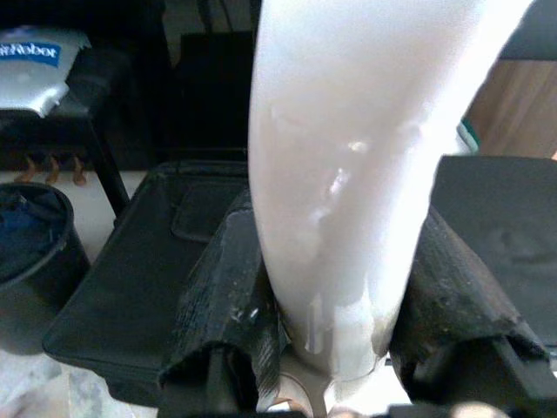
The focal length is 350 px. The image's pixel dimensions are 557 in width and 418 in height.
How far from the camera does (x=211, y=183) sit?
2.657ft

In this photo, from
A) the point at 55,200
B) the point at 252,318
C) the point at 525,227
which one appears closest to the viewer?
the point at 252,318

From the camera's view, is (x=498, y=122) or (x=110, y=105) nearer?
(x=110, y=105)

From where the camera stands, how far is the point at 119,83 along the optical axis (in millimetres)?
667

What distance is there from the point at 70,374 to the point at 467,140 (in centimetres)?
104.4

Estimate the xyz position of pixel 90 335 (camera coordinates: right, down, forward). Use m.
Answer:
(-0.281, 0.192, 0.516)

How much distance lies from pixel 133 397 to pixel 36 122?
513 millimetres

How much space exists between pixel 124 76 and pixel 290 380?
755 millimetres

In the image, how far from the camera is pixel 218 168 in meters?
0.839

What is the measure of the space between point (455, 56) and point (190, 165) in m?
0.828

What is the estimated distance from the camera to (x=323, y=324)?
0.198ft

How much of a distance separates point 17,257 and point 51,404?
0.298 metres

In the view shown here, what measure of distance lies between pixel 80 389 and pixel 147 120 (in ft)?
1.963

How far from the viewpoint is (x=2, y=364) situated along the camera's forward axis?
72.2cm

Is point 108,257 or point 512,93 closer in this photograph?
point 108,257

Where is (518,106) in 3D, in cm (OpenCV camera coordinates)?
(66.3, -27.5, 97.6)

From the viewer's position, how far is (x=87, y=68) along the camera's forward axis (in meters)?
0.633

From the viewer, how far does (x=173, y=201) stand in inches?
29.79

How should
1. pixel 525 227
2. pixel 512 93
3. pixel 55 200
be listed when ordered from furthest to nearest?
1. pixel 512 93
2. pixel 55 200
3. pixel 525 227

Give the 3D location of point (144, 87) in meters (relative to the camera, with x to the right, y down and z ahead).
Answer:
(-0.308, -0.269, 0.797)

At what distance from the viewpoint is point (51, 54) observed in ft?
1.985

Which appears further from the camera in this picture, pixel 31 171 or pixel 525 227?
pixel 31 171

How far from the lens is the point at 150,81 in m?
0.808
